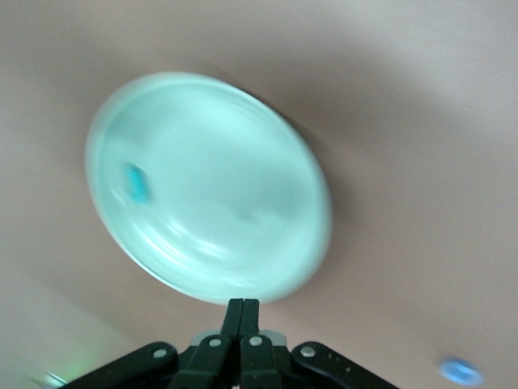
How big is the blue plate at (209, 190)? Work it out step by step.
True span ≈ 23.3 cm
Edges: (95, 118), (320, 260)
Span in the image = sqrt((320 - 95)^2 + (260 - 118)^2) = 266 px
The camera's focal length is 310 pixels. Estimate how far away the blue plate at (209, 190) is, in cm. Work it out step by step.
Distance from the camera = focal length * true span / span in the image = 310 * 23.3 / 266 = 27.2 cm
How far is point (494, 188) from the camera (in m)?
0.215
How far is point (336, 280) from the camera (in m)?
0.284
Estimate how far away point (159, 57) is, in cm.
23.3
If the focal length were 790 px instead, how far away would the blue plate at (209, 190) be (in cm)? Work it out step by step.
Distance from the camera = focal length * true span / span in the image = 790 * 23.3 / 266 = 69.2 cm
